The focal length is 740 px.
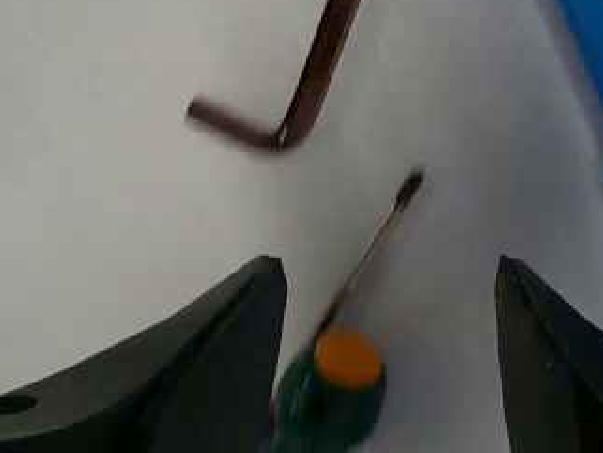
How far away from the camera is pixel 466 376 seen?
238 millimetres

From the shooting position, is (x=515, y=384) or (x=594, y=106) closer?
(x=515, y=384)

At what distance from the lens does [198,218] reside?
10.34 inches

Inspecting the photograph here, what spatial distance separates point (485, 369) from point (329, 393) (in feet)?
0.169

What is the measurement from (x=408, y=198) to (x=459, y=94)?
36mm

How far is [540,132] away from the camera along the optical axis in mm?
206

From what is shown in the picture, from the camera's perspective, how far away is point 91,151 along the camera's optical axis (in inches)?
10.76

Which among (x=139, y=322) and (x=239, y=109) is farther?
(x=139, y=322)

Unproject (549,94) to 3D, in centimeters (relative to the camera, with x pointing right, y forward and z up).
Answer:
(7.1, 20.2, 3.8)

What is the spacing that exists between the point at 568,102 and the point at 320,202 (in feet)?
0.279

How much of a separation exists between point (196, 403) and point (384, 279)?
0.150 m

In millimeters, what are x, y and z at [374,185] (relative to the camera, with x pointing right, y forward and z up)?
(23, 232, 13)

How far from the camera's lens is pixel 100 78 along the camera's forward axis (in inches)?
10.36

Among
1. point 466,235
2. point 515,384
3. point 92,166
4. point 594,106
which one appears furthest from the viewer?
point 92,166

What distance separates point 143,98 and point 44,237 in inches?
2.85

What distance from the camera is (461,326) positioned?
0.233 metres

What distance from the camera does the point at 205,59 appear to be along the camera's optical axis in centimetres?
24.4

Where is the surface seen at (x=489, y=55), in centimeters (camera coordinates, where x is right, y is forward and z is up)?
(5.4, 20.6, 5.0)

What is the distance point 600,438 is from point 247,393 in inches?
2.67

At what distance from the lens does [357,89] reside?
0.226m

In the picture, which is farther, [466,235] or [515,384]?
[466,235]

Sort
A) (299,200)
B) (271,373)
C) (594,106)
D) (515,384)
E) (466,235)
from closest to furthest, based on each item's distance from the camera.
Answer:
(515,384)
(271,373)
(594,106)
(466,235)
(299,200)

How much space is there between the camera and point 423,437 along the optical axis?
9.86 inches
